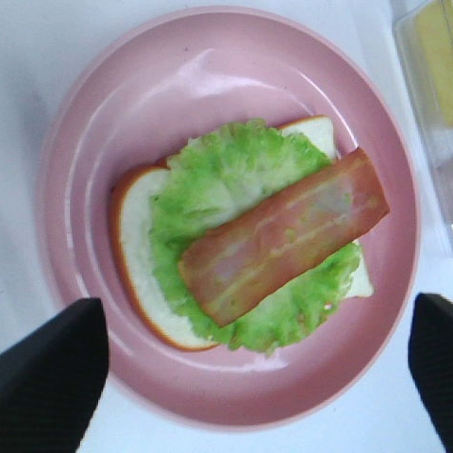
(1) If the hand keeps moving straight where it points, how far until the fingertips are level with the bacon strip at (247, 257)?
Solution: It's 10 centimeters.
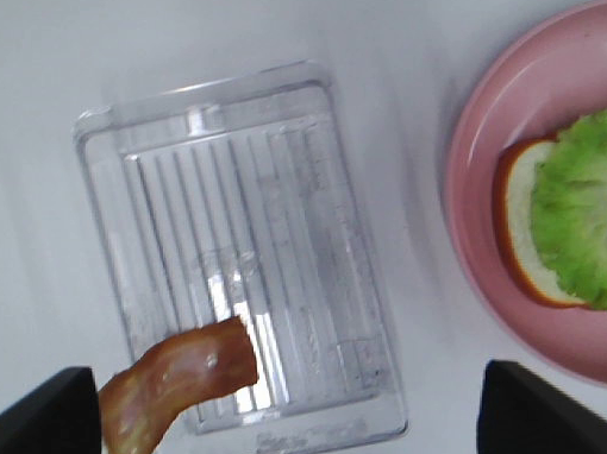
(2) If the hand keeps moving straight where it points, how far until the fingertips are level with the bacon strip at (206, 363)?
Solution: It's 20 centimeters.
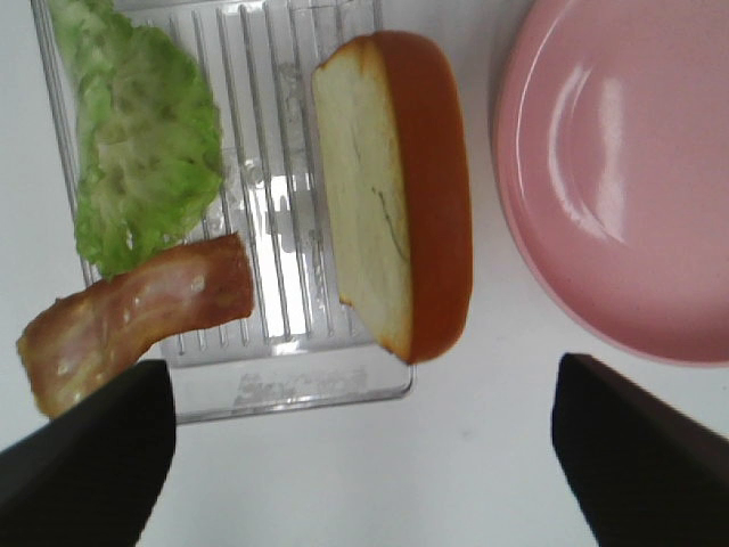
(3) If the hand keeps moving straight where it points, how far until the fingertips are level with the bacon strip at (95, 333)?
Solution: It's 10 centimeters.
